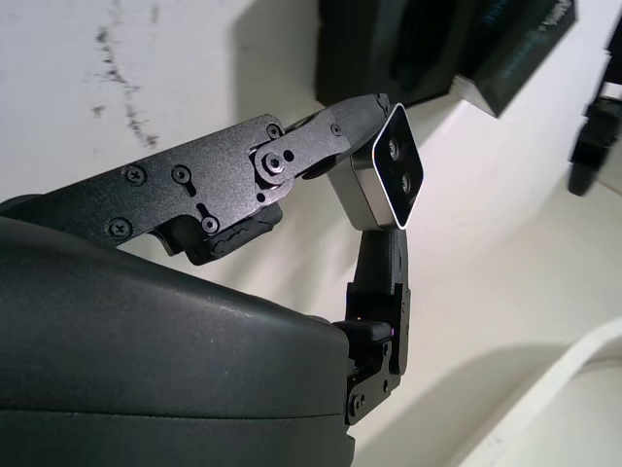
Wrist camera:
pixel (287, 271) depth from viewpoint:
0.371m.
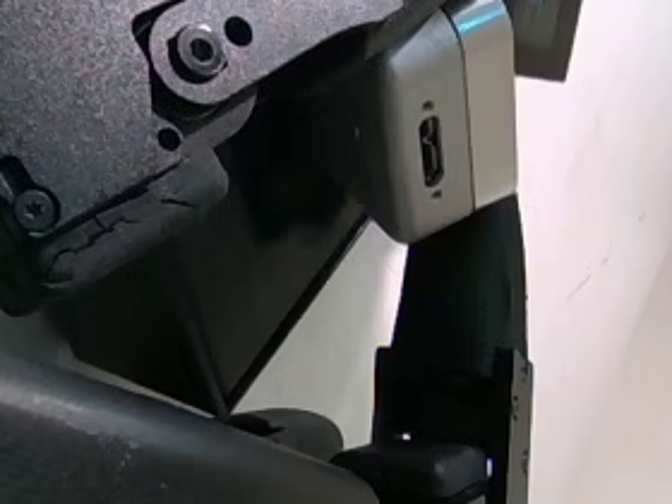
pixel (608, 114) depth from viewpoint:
0.542m.
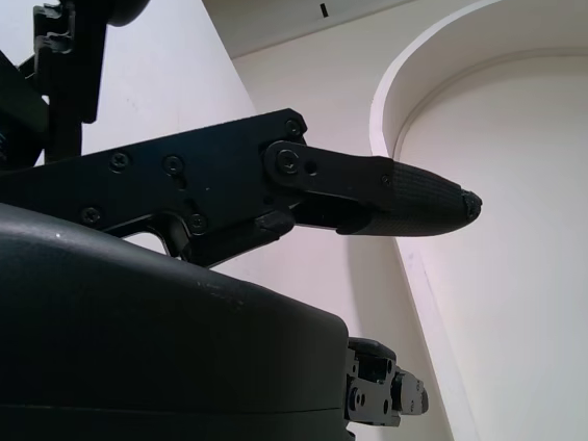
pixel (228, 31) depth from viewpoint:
1.707m.
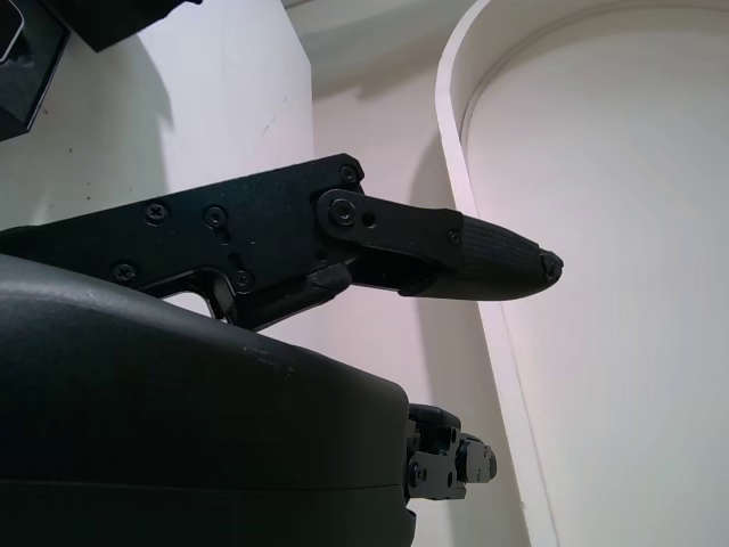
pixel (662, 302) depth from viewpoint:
0.792m.
